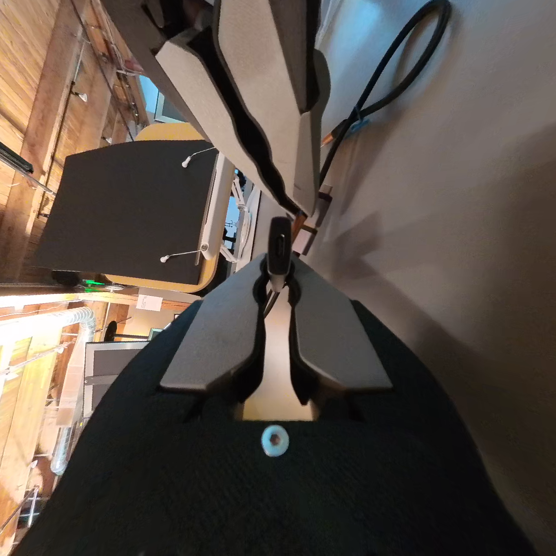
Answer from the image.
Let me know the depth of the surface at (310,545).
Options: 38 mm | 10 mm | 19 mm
38 mm
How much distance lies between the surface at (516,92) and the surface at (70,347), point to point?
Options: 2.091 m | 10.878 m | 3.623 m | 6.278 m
6.278 m
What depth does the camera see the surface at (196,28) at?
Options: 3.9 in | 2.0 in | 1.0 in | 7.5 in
3.9 in
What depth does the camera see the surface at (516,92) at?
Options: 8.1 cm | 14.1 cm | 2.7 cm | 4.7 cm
8.1 cm
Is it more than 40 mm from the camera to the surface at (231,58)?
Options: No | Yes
Yes
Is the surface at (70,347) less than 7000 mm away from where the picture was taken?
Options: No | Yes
Yes
